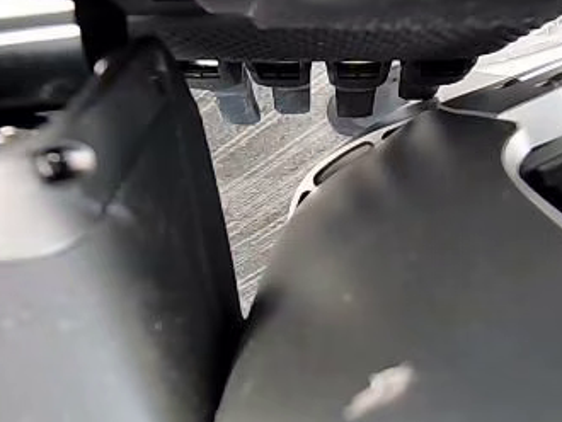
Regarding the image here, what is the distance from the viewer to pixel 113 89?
52 mm

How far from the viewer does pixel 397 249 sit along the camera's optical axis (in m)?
0.09

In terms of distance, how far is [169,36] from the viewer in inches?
3.04

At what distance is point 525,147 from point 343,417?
0.07 meters

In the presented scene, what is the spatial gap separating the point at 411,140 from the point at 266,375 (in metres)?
0.08

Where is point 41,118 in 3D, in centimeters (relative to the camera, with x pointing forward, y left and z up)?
(5.7, 2.5, 1.0)

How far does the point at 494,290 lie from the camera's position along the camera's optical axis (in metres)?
0.07

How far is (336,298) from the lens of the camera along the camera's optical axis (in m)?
0.09

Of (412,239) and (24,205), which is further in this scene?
(412,239)

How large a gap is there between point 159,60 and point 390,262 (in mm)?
49

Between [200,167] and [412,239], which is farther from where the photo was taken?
[412,239]

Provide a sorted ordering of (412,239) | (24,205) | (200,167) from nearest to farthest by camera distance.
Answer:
(24,205)
(200,167)
(412,239)

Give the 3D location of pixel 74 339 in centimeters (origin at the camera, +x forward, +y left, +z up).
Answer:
(5.2, 2.0, -1.3)

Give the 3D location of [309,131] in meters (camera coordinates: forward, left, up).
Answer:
(0.663, -0.039, 0.103)

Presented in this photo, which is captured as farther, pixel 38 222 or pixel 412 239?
pixel 412 239

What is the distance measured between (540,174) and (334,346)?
0.05m

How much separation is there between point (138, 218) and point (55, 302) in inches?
0.43

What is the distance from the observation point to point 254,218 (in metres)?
0.71

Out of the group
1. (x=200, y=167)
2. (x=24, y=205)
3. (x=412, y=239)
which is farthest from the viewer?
(x=412, y=239)

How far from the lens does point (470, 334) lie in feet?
0.22

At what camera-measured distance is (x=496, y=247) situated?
0.249ft

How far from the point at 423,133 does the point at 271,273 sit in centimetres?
5.5

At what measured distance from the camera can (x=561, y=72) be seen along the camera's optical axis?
0.13m
